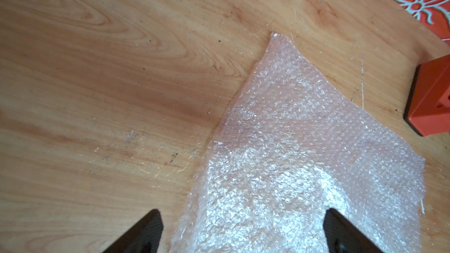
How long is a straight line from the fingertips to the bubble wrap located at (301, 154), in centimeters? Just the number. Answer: 17.2
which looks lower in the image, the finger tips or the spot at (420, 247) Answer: the spot at (420, 247)
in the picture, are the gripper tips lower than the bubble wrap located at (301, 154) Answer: yes
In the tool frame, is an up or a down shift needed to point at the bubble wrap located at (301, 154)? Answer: down
